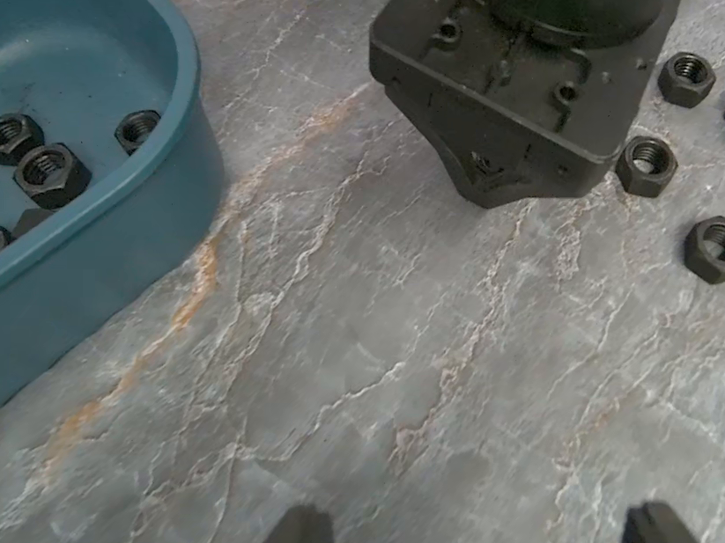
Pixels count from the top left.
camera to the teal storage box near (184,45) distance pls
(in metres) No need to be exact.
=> approx. 0.19 m
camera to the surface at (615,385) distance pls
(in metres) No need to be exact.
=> approx. 0.20 m
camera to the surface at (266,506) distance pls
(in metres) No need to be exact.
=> approx. 0.20 m
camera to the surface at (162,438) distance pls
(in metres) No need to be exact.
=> approx. 0.21 m
